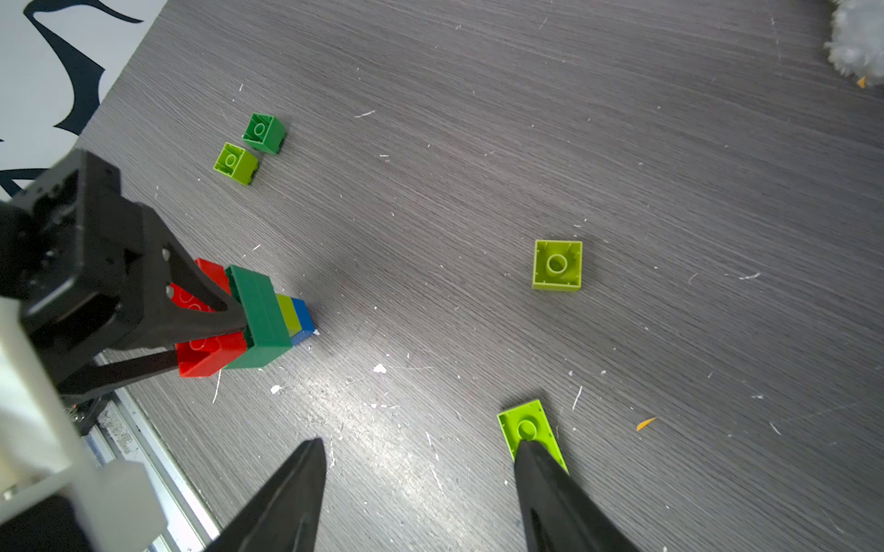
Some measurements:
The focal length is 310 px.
If the arm must grab whichever item is horizontally nearer the left edge of the image, which does it take, the oblong lime brick at pixel x=525, y=424 or the half-built carrot at pixel x=264, y=319?
a) the half-built carrot
b) the oblong lime brick
Answer: a
Looking at the front of a transparency of this image, is the oblong lime brick at pixel x=525, y=424 on the left or right of the half-built carrot at pixel x=264, y=319?
a) left
b) right
Answer: b
In OpenGL-style texture coordinates with v = 0 at the bottom of the image, which has the greater v, the oblong lime brick at pixel x=525, y=424 or the half-built carrot at pixel x=264, y=319?
a) the half-built carrot
b) the oblong lime brick
Answer: a
